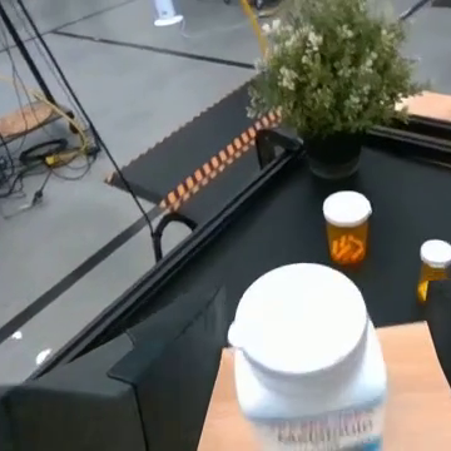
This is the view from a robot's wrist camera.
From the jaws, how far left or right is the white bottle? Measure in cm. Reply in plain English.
For the white bottle: 0.6 cm to the left.

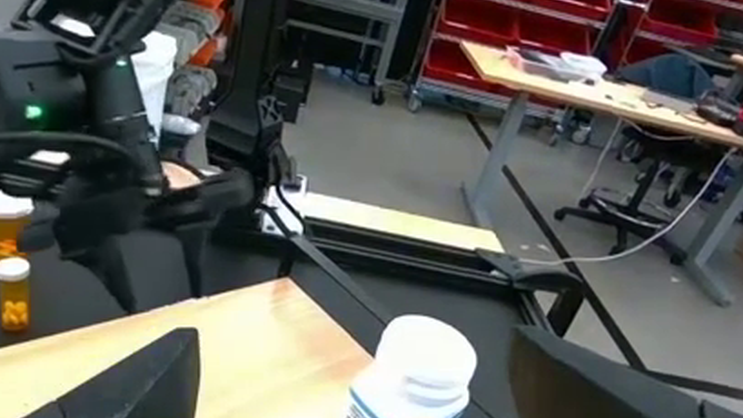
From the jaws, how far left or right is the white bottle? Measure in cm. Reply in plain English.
For the white bottle: 3.6 cm to the right.

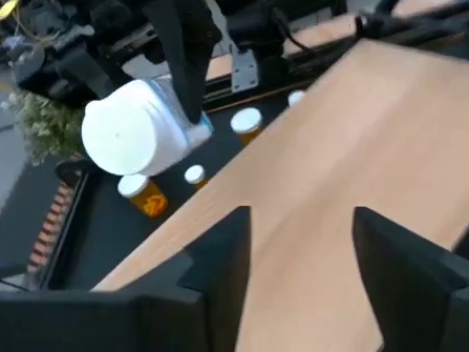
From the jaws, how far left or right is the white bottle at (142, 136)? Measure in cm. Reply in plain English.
For the white bottle at (142, 136): 8.5 cm to the left.

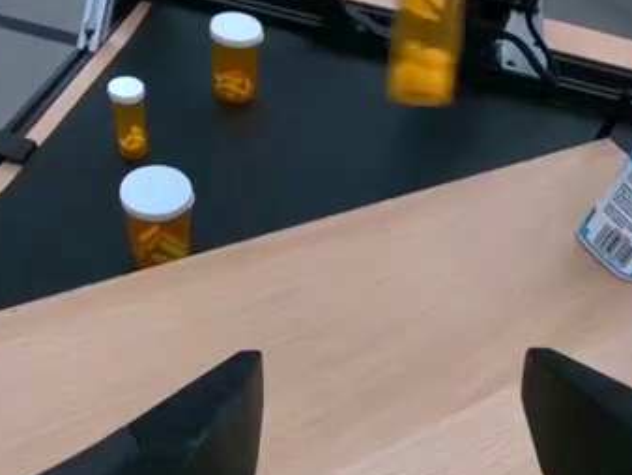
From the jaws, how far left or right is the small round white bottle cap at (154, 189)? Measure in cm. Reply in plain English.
For the small round white bottle cap at (154, 189): 12.6 cm to the left.

